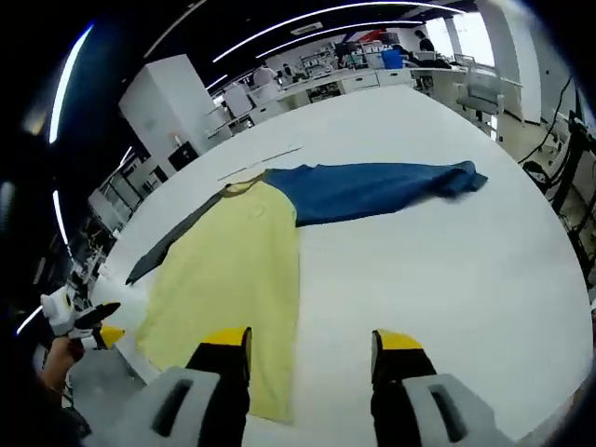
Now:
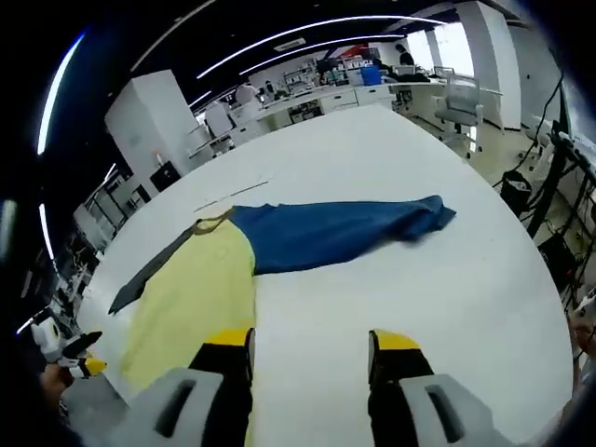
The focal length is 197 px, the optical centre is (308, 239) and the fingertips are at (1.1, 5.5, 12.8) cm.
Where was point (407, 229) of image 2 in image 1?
[446, 186]
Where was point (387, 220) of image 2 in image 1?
[426, 177]
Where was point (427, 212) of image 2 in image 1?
[463, 172]
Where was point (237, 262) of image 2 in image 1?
[276, 218]
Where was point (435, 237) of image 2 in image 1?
[471, 196]
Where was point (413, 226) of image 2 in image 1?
[450, 184]
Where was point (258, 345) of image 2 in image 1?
[302, 304]
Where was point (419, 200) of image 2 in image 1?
[452, 165]
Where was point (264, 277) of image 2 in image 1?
[308, 228]
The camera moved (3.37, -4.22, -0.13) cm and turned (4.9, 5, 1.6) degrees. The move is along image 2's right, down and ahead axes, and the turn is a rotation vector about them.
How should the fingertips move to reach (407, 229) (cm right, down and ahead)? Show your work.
In image 1: (446, 186)
Lens distortion: too large to triangulate
Estimated depth ~ 22.6 cm
Right of the camera ~ 12.5 cm
Down from the camera ~ -1.2 cm
From the fingertips = (right, down, depth) - fingertips = (12.5, -1.2, 22.6) - (1.1, 5.5, 12.8) = (11.4, -6.7, 9.8) cm
If I closed now, would that point be between the fingertips? no
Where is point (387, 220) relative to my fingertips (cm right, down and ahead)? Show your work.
In image 1: (426, 177)
Lens distortion: too large to triangulate
Estimated depth ~ 24.1 cm
Right of the camera ~ 10.4 cm
Down from the camera ~ -2.5 cm
From the fingertips = (right, down, depth) - fingertips = (10.4, -2.5, 24.1) - (1.1, 5.5, 12.8) = (9.3, -8.0, 11.3) cm
If I closed now, would that point be between the fingertips? no
